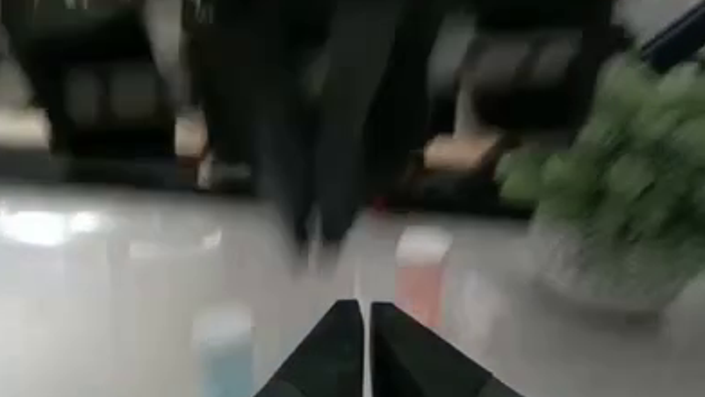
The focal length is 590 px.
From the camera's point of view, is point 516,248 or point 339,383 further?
point 516,248

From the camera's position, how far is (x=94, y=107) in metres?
0.195

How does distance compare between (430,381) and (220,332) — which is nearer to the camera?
(430,381)

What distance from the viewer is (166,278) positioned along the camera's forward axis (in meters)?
0.375

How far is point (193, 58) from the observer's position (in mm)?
177

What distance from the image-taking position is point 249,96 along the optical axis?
6.13 inches

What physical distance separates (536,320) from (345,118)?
25.3 cm

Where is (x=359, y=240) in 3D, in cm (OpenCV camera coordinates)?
(0.4, 3.1, 43.0)

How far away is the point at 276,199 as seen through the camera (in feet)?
0.469

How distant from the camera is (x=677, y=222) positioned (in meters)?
0.299

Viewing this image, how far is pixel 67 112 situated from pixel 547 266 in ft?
0.891

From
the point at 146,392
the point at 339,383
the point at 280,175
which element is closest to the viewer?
the point at 339,383

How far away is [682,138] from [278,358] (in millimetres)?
231

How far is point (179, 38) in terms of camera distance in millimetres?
187

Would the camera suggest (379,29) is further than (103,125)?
No

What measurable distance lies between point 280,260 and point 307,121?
0.265 m

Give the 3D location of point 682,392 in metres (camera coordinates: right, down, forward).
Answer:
(0.169, 0.100, 0.305)

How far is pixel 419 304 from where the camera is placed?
0.315 m

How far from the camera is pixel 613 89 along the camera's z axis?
324 millimetres

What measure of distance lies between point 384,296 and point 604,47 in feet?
0.717

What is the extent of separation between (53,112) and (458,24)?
0.448ft

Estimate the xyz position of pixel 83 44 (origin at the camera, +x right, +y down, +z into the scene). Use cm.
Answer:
(-8.7, -5.0, 18.4)

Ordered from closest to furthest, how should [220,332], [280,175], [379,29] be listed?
[280,175] → [379,29] → [220,332]
